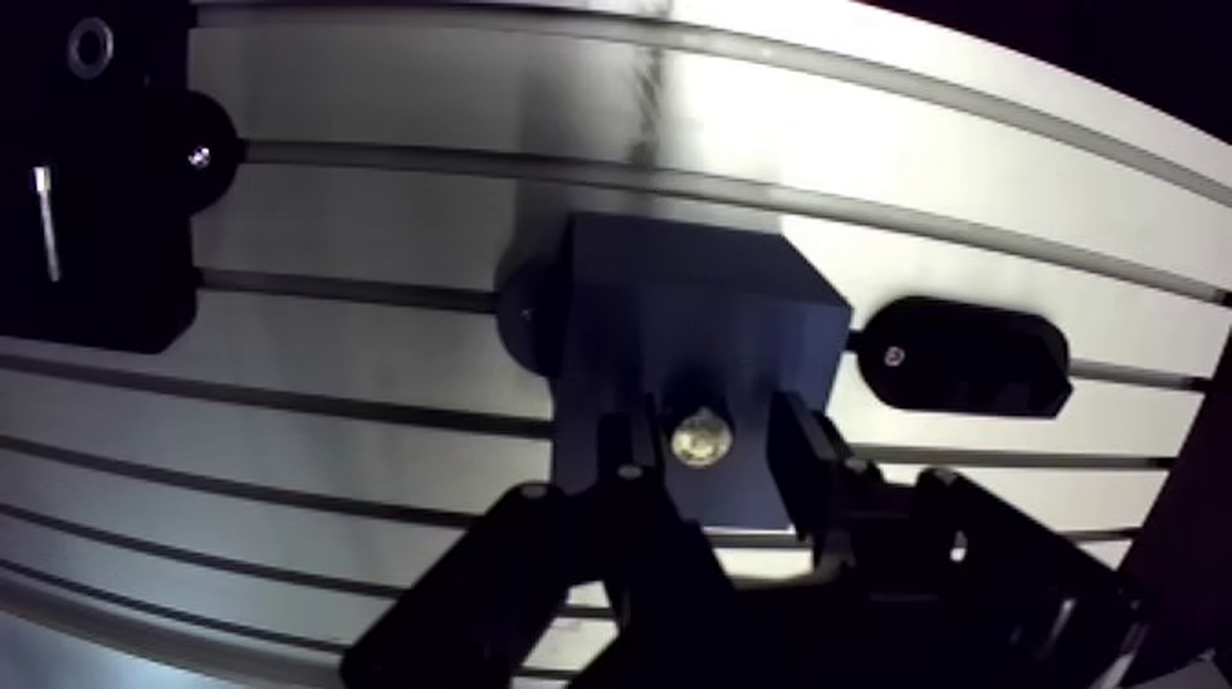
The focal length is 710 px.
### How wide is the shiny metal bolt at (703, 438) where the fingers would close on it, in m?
0.015 m

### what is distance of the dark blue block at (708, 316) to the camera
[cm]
17.5 cm

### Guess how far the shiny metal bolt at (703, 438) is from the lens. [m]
0.180 m

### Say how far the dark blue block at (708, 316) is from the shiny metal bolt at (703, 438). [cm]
3.2 cm

